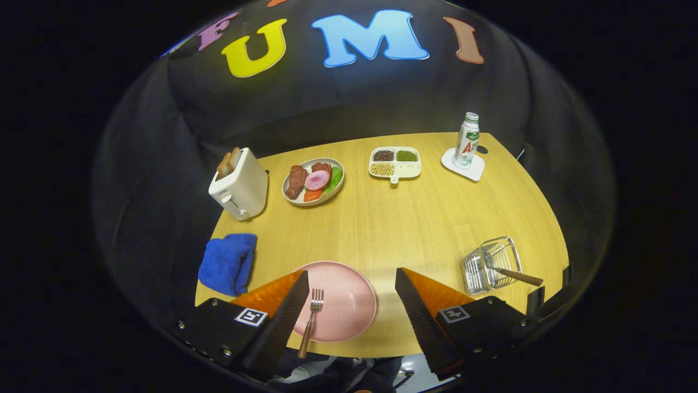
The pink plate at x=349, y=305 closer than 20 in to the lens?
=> yes
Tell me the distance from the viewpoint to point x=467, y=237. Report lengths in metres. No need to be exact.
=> Looks like 0.34 m.
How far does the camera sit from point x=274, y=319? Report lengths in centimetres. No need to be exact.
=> I'd say 7 cm.
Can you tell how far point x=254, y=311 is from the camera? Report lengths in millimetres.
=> Somewhere near 65 mm.
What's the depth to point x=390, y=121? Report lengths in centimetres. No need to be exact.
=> Its depth is about 64 cm.
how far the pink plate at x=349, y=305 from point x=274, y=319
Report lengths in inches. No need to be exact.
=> Roughly 11 in.
